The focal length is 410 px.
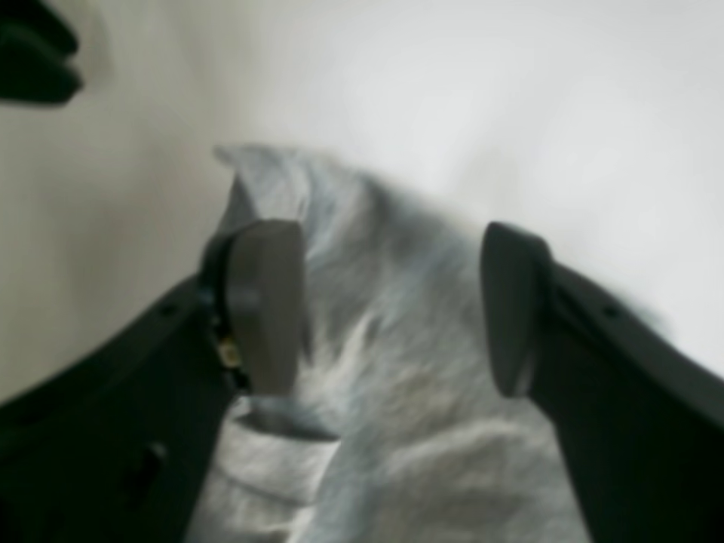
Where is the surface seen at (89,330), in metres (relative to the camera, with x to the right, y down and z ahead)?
(-0.152, 0.033, 0.241)

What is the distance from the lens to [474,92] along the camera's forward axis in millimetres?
289

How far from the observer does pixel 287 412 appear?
0.214 meters

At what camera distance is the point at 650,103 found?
27.6cm

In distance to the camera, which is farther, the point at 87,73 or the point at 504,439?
the point at 87,73

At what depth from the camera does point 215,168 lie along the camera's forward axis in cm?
27.3

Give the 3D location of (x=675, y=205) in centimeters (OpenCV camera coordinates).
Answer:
(20.4, -4.3, 25.4)

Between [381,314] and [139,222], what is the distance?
0.160m

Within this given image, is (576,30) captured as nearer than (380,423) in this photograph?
No

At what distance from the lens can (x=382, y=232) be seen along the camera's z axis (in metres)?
0.242

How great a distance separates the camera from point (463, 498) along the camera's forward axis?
20.5 centimetres

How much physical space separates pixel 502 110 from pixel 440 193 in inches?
3.22

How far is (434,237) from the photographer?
0.798ft

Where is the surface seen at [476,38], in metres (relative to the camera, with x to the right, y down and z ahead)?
(0.086, -0.174, 0.303)

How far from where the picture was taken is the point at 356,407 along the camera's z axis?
213mm

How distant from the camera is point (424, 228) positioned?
0.245 m

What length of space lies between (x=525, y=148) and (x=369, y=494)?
0.231 meters

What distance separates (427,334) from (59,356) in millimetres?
202

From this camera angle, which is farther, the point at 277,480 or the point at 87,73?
the point at 87,73

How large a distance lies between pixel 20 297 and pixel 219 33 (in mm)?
217

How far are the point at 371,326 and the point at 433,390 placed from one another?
4.6cm
